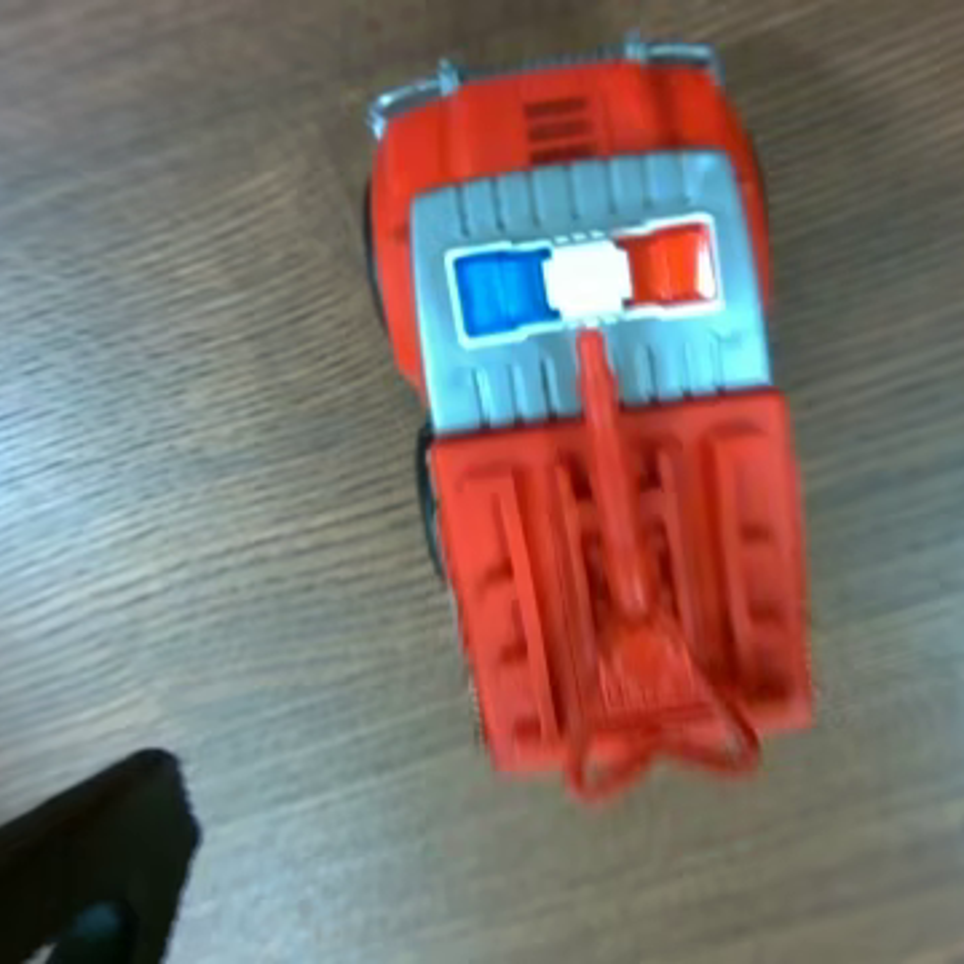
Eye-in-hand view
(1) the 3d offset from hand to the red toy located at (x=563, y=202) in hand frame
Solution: 0.1 inches left / 2.3 inches up / 1.2 inches forward
